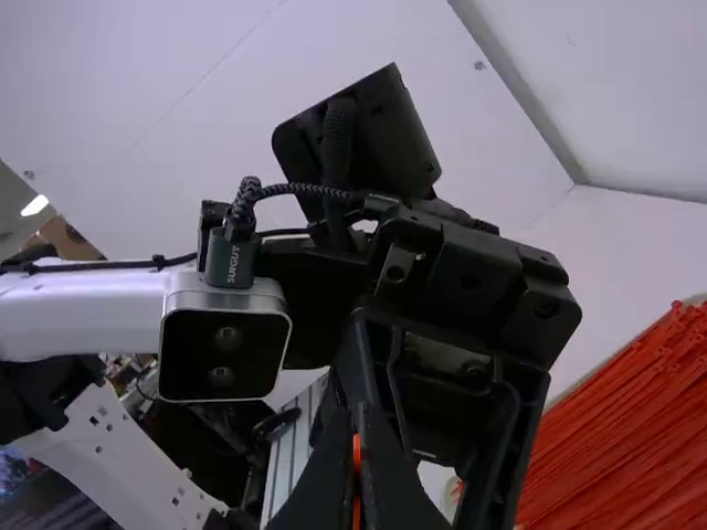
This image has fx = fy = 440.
Input: For this image, determine the depth of pixel (221, 229).
Output: Looking through the camera, pixel (221, 229) is about 5.7 inches away.
Input: depth from camera for pixel (552, 30)
Output: Pixel (552, 30) has a depth from the camera of 24.7 inches.
Input: How far back from the lens is pixel (512, 257)?
Output: In camera coordinates, pixel (512, 257) has a depth of 5.5 inches.
Input: In this picture, how far from the camera is pixel (178, 472)?
Output: The distance from the camera to pixel (178, 472) is 15.9 inches.
Input: 50 inches: is pixel (273, 499) farther than that from the camera? Write 1 for yes and 0 for no.
Output: 0
Input: Quick one: depth of pixel (439, 489)?
Output: From the viewpoint of this photo, pixel (439, 489) is 20.4 inches away.
Input: Give the 3D distance separating pixel (221, 229) and pixel (512, 257).
Output: The actual distance between pixel (221, 229) and pixel (512, 257) is close to 3.8 inches.
